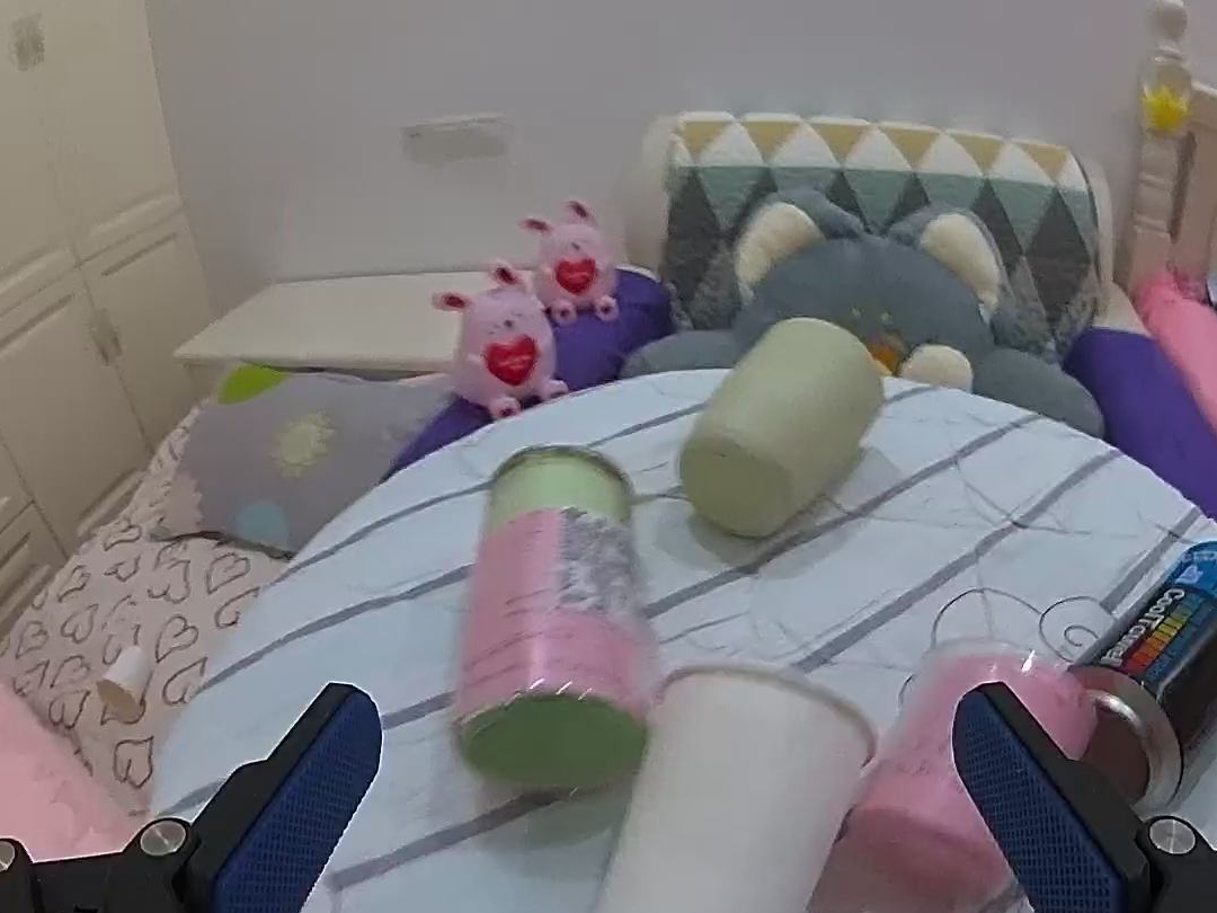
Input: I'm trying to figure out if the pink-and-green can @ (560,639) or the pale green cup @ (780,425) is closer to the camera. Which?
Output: the pink-and-green can
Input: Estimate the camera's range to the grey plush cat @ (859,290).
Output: 82.4 cm
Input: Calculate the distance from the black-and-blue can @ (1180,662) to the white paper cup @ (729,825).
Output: 15.7 cm
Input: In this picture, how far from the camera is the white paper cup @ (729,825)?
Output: 16.4 cm
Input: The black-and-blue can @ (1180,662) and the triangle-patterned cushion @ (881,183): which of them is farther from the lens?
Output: the triangle-patterned cushion
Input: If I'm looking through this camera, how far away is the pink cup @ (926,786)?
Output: 17.3 cm
